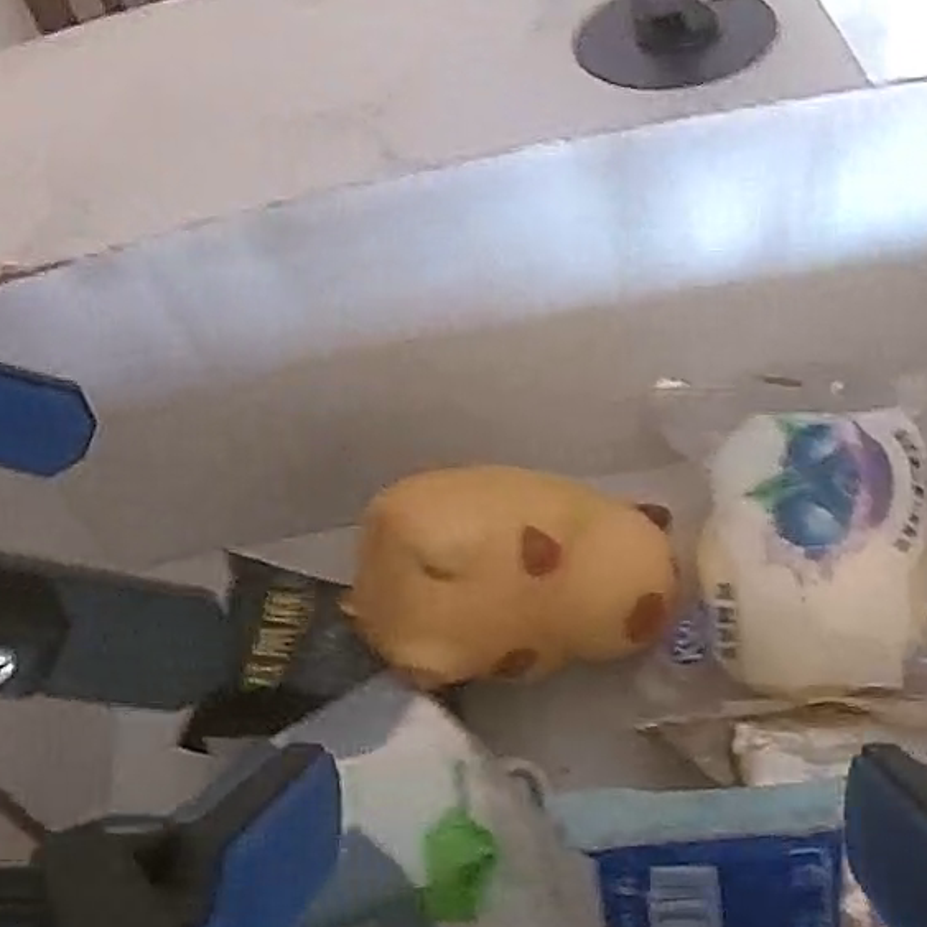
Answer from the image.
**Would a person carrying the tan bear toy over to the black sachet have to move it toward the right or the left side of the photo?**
Left.

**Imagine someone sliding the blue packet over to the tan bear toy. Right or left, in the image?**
Left.

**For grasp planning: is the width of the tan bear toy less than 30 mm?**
No.

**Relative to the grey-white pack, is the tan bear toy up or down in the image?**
Up.

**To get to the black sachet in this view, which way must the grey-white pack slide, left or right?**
Left.

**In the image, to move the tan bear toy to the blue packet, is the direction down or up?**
Down.

